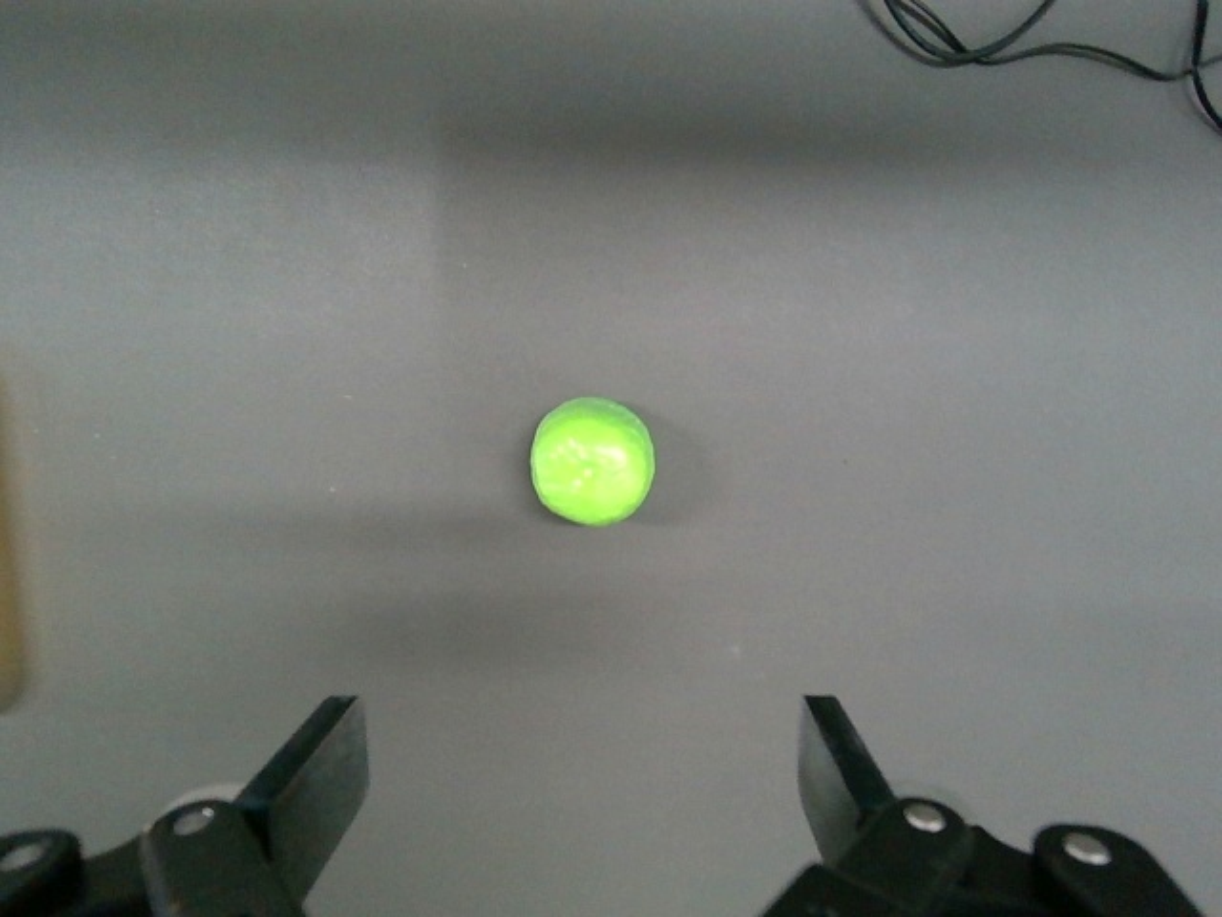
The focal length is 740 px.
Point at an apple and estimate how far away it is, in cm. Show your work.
Location: (594, 463)
Endpoints: (592, 398), (592, 526)
Apparent span = 526 - 398 = 128 px
True span ≈ 7.3 cm
Depth = focal length × true span / apparent span = 740 × 7.3 / 128 = 42.2 cm
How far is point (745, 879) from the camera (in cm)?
51.7
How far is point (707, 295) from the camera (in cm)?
45.7
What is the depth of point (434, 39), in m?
0.438
